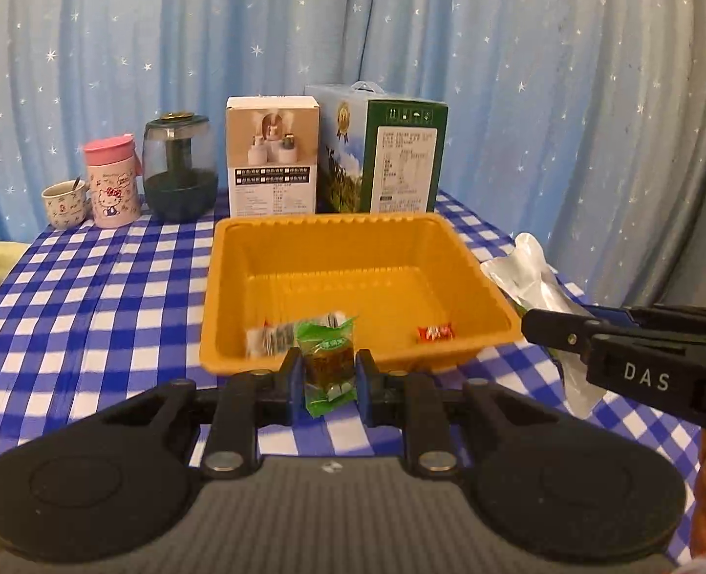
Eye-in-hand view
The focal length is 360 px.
**Distance of the spot at pixel x=93, y=300 relative to the spot at pixel x=203, y=541 (centimetres)?**
41.3 centimeters.

**Next, the distance between the spot at pixel x=560, y=202 and the spot at pixel x=184, y=66. Give it in centimetres.**
105.5 centimeters.

**Compute the depth of the spot at pixel x=184, y=66 in camera coordinates. Give it in centimetres.**
62.1 centimeters.

